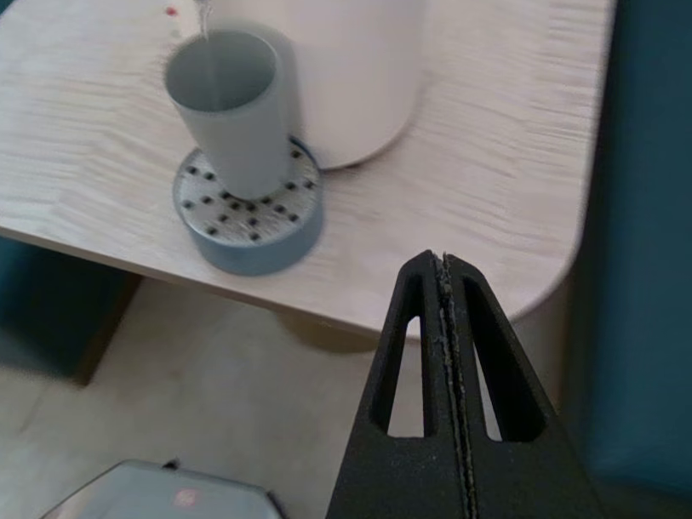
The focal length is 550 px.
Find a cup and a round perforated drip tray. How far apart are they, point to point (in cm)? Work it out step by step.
Cup: at (225, 71), depth ≈ 38.2 cm
Round perforated drip tray: at (254, 236), depth ≈ 42.1 cm
Gap across the image ≈ 11.3 cm
Depth gap = 42.1 - 38.2 = 3.9 cm
Straight-line distance = sqrt(gap across the image^2 + depth gap^2) = sqrt(11.3^2 + 3.9^2) = 12.0 cm
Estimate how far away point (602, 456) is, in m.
0.72
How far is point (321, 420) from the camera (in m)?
1.10
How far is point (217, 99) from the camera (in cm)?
39.5
